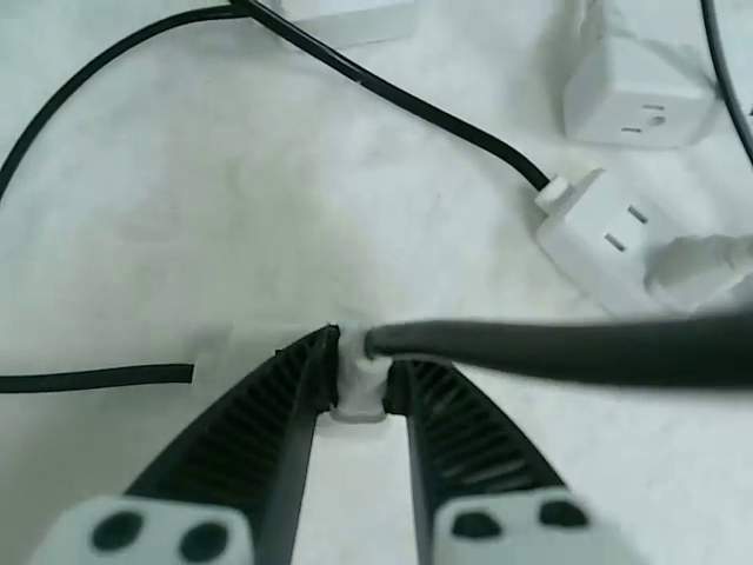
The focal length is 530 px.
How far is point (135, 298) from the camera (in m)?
0.161
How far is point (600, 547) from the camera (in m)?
0.070
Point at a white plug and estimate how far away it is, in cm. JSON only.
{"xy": [355, 394], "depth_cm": 12.6}
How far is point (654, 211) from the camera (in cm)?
16.0
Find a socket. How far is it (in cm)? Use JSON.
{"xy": [600, 236], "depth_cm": 15.7}
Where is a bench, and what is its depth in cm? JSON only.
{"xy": [237, 212], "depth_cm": 16.9}
